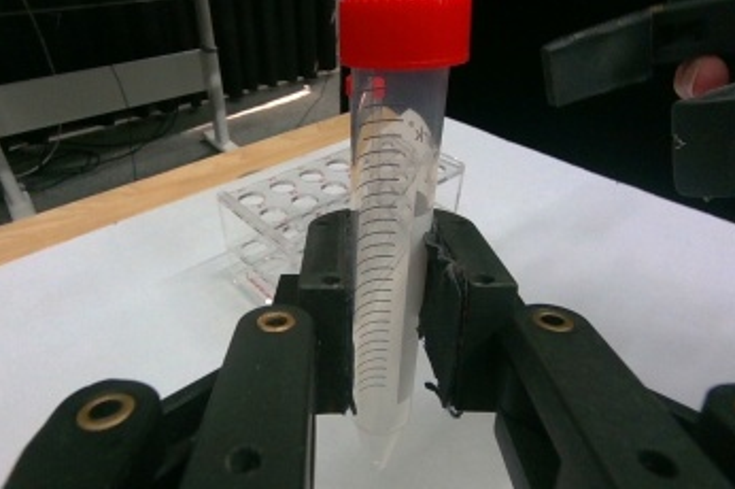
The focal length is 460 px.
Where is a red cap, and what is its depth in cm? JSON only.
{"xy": [404, 26], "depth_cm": 6.3}
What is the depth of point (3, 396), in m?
0.256
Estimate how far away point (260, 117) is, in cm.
216.8
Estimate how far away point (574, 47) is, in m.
0.181
